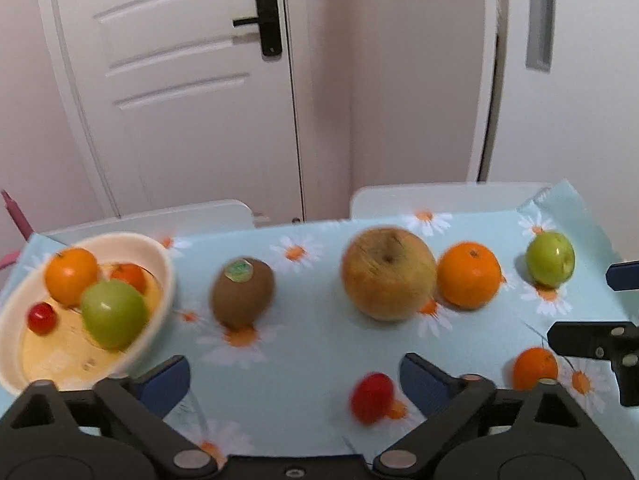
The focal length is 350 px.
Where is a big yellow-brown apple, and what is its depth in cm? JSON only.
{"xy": [389, 274], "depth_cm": 23.5}
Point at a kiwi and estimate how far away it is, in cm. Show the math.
Position in the image: (243, 299)
Edge pixels: (223, 326), (260, 260)
Apparent size = √((260 − 223)² + (326 − 260)²) = 76 px
Physical size ≈ 6.1 cm
Depth = focal length × physical size ÷ apparent size = 350 × 6.1 ÷ 76 = 28.1 cm
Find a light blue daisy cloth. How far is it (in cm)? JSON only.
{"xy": [314, 330], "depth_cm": 27.2}
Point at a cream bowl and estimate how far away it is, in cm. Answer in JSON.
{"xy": [159, 255], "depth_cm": 30.5}
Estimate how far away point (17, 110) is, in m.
0.704
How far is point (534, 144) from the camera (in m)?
0.384
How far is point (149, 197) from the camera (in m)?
1.272
